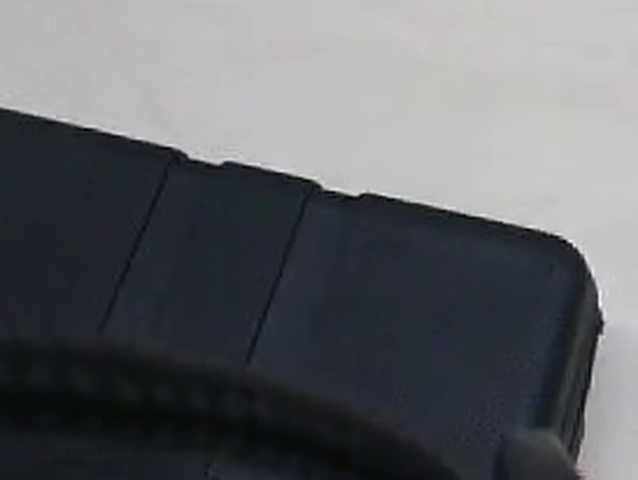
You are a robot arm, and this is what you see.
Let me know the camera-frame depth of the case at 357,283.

Approximately 277 mm

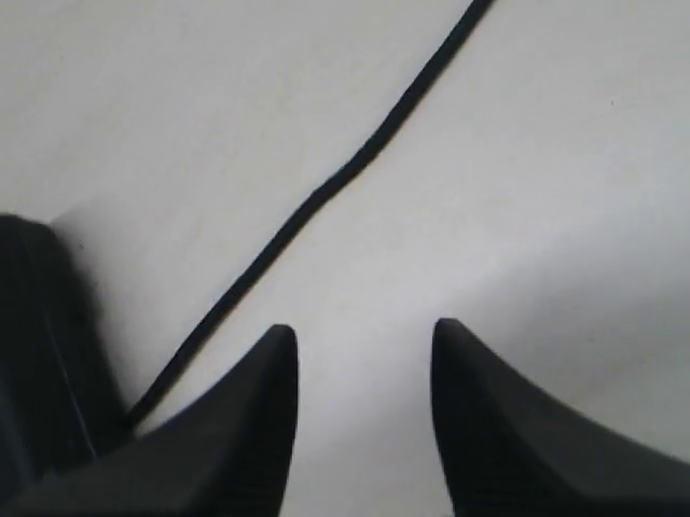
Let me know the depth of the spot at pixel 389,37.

Approximately 238 mm

